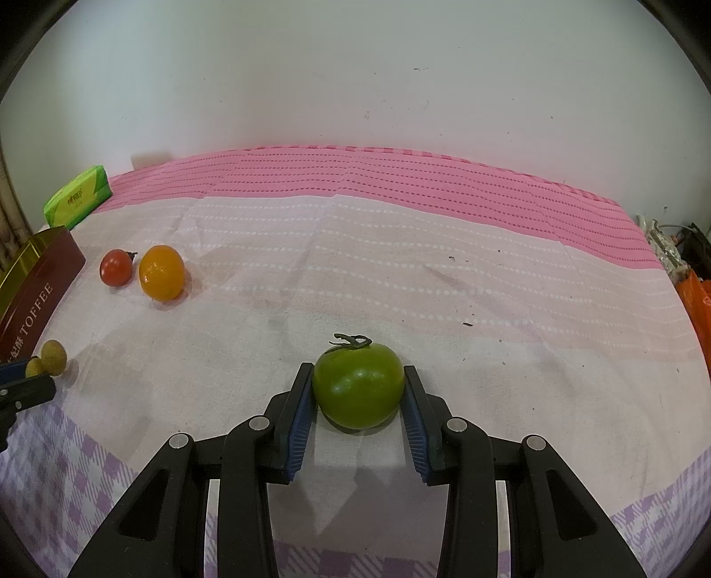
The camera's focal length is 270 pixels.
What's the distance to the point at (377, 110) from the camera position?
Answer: 29.3 cm
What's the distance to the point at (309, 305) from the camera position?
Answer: 15.6 cm
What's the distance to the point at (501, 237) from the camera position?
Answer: 21.1 cm
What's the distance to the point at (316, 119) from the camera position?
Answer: 30.9 cm
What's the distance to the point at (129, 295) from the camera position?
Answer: 15.8 cm
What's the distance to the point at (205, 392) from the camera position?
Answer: 11.8 cm
